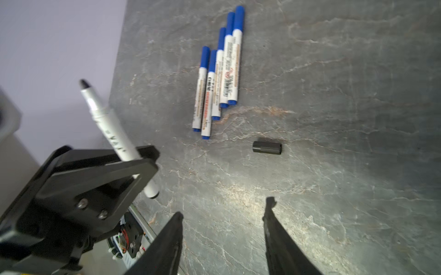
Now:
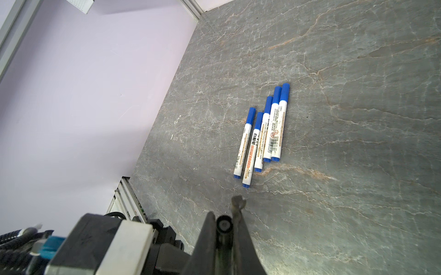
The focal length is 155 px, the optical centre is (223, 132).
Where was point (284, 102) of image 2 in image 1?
[238, 31]
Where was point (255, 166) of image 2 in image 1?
[212, 114]
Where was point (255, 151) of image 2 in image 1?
[211, 98]
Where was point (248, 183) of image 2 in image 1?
[207, 134]
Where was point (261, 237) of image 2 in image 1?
[224, 185]
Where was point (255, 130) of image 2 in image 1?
[209, 74]
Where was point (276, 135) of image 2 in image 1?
[231, 74]
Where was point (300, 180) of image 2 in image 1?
[257, 121]
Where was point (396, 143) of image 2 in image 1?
[357, 56]
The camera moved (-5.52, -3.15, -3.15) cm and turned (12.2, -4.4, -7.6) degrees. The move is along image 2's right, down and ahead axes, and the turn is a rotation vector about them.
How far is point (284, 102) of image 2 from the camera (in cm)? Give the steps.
In image 1: (238, 31)
Lens distortion: small, but non-square pixels can throw off triangulation
Depth by eye ≈ 27.8 cm
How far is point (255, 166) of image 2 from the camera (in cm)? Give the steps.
In image 1: (212, 114)
Lens distortion: small
With the camera's turn undone = (212, 114) rotated by (-12.2, 4.4, 7.6) degrees = (224, 147)
Parallax in x = 224 - 255 = -31 px
Pixels from centre = 224 - 223 = 1 px
Depth = (focal length * move right - pixels from centre * move ahead) / parallax = (155 * (-5.52) - 1 * (-3.15)) / (-31) = (-855.6 - (-3.15)) / (-31) = -852.45 / (-31) = 27.5 cm
